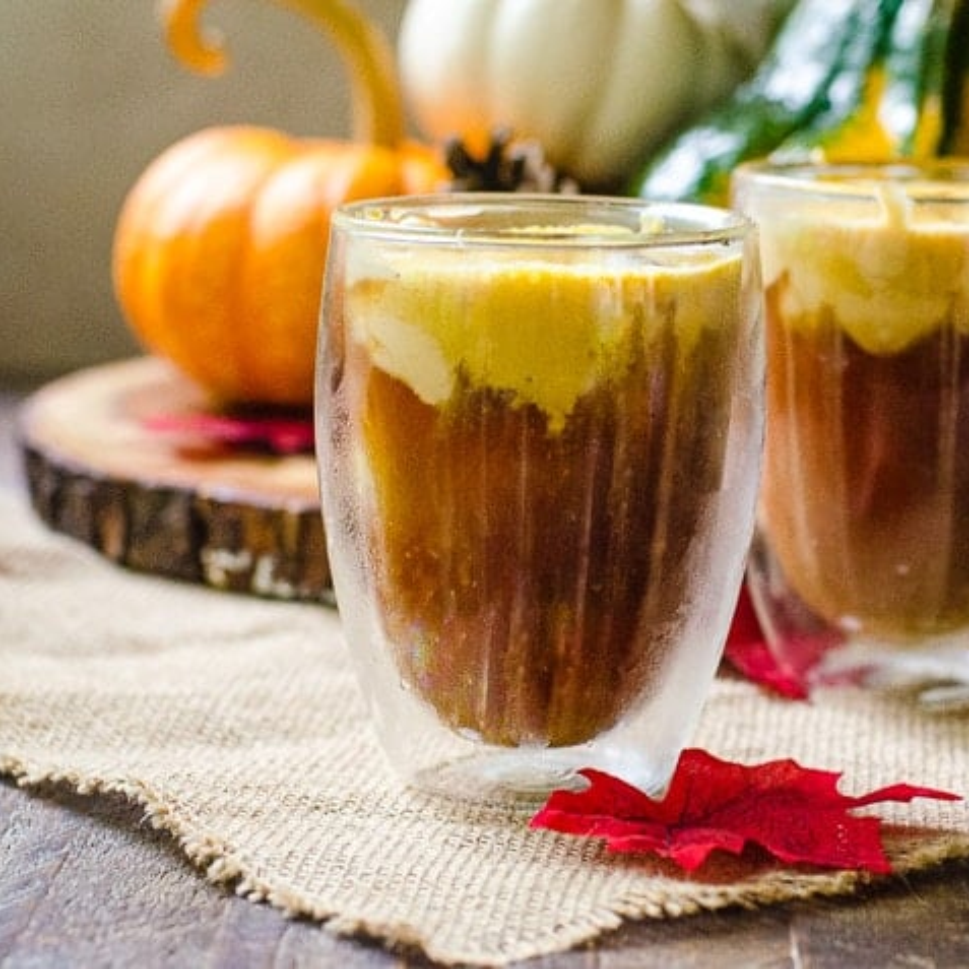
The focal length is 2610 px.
The wooden log slice at (281, 496) — depth? A rough figure will do. -> Roughly 657 mm.
Give the depth of the red felt maple leaf at (734, 815) relative to the camera. A rough figure will do. -> Depth: 506 mm.
How far does the glass cup at (539, 478) lie from the point of view of this shot? A rough figure will do. -> Around 495 mm.
Which is nearer to the camera, would you say: the glass rim at (539, 232) or the pine cone? -> The glass rim is the nearer one.
Pixel (772, 691) — depth? A rough figure will do. -> About 600 mm.
